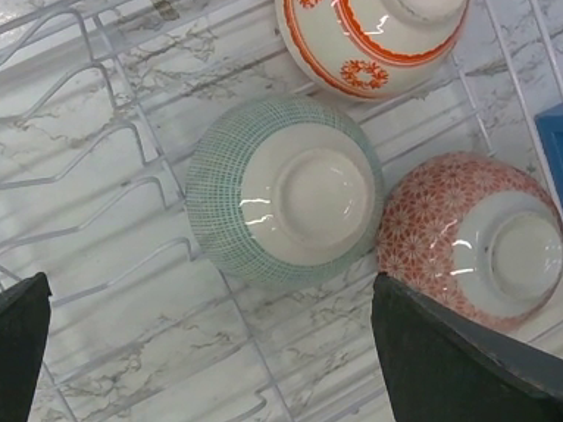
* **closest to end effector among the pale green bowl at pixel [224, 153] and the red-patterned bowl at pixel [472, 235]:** The pale green bowl
